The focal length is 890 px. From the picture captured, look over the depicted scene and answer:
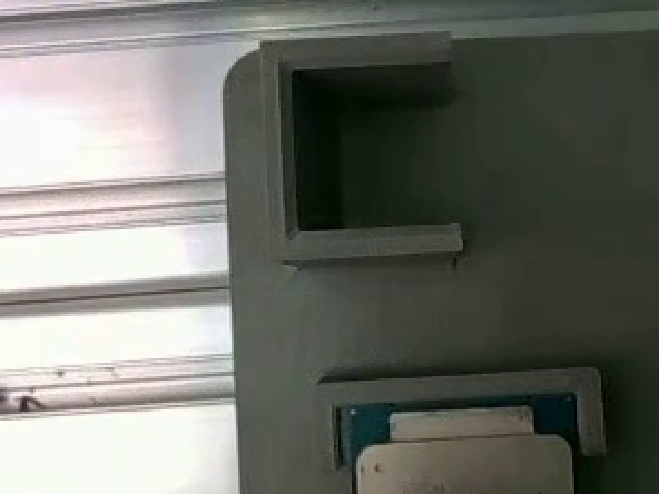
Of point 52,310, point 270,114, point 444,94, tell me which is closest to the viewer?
point 270,114

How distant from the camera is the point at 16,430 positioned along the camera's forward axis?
20.1cm

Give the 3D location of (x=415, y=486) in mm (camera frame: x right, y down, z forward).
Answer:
(17, 46, 169)

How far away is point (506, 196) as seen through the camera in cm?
18.6

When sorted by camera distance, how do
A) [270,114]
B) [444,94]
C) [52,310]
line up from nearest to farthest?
1. [270,114]
2. [444,94]
3. [52,310]

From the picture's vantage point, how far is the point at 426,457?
0.558 feet

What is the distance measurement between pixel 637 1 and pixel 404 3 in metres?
0.053

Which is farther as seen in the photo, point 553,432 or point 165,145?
point 165,145

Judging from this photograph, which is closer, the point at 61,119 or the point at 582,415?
the point at 582,415

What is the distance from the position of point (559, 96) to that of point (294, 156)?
0.066 m

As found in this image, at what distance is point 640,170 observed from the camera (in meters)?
0.183

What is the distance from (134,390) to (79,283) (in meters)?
0.027

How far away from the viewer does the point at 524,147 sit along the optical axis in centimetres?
18.6

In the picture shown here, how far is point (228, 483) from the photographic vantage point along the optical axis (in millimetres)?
195

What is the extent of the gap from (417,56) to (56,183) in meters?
0.092

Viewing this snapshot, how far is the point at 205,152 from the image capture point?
0.198 metres

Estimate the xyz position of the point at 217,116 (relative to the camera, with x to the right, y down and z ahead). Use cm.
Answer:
(-2.4, -2.9, 19.8)

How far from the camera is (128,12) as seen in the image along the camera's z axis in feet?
0.666

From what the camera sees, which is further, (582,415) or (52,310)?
(52,310)

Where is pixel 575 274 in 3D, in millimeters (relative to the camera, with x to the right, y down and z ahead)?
(52, 6, 184)

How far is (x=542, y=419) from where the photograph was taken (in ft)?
0.566

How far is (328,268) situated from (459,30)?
62mm

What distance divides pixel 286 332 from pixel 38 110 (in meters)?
0.075
